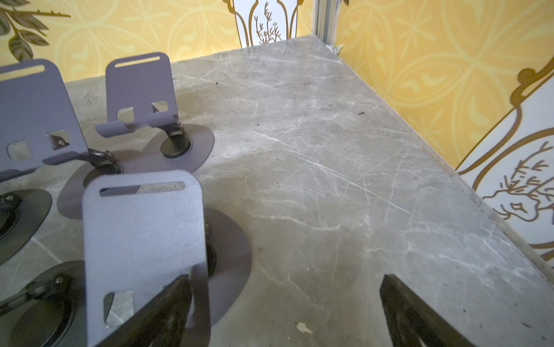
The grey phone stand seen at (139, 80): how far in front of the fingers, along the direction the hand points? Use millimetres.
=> 130 millimetres in the pointing direction.
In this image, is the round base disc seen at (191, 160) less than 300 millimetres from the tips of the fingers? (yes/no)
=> Yes
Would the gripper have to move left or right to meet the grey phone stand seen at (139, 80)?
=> Left, judging by the image.
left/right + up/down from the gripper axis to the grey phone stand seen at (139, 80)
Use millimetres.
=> The gripper should go 132 millimetres to the left and 80 millimetres up.
